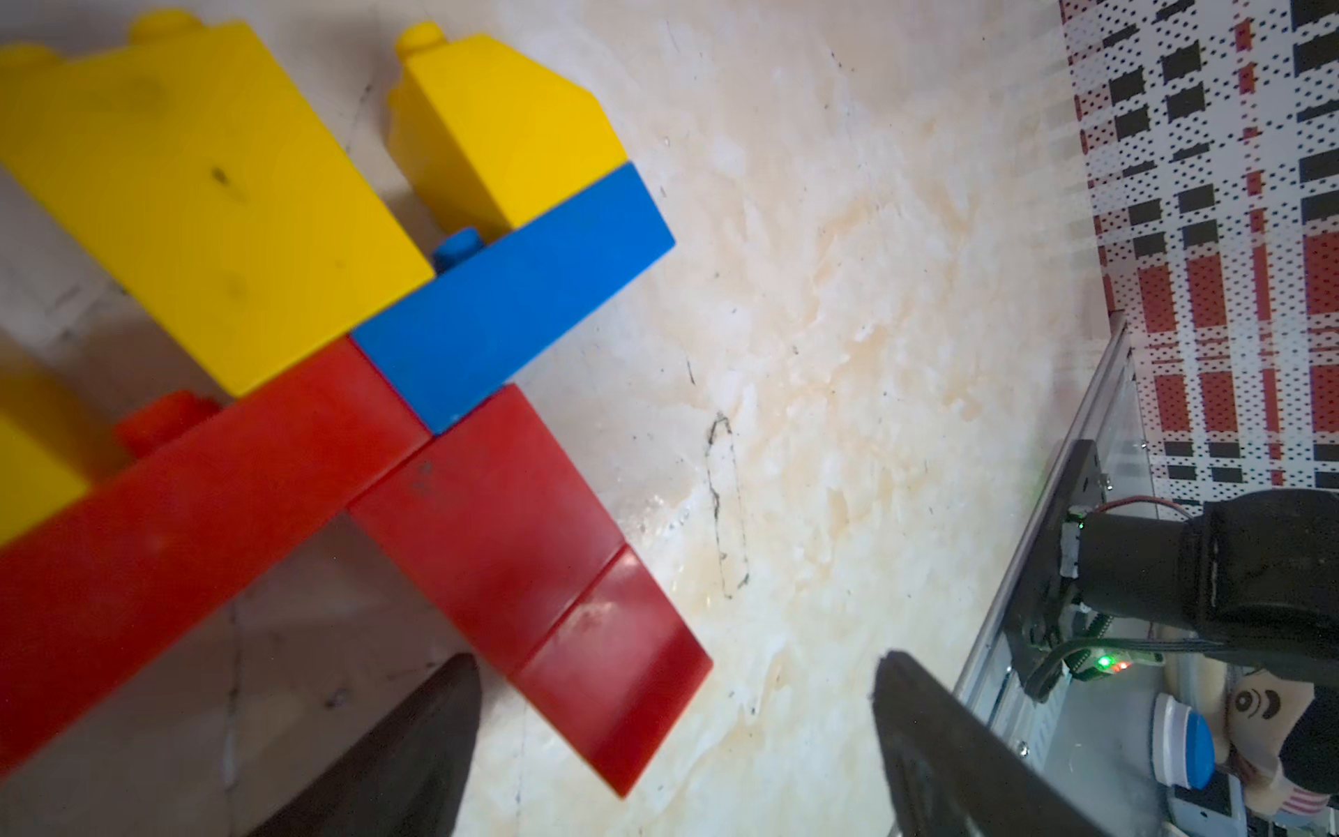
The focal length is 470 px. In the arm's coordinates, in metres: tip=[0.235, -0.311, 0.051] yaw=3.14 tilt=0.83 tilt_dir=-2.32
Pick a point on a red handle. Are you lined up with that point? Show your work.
Red handle: pixel (535, 551)
Spot straight below the gripper: (659, 669)
Error right in the picture ≈ -0.028 m
Error up in the picture ≈ 0.026 m
Picture right, in the arm's axes = (cos(yaw), sin(yaw)) = (cos(3.14), sin(3.14)) = (-1.000, 0.002)
Picture up, in the arm's axes = (-sin(yaw), cos(yaw)) = (-0.002, -1.000)
Move = error right · picture right + error up · picture up = -0.028 · (-1.000, 0.002) + 0.026 · (-0.002, -1.000) = (0.028, -0.026) m
Target = tip + move = (0.235, -0.311) + (0.028, -0.026) = (0.263, -0.337) m
Length of the move = √(0.028² + (-0.026)²) = 0.038 m
Lined up (within 0.02 m)? 0.038 ≥ 0.02, so no
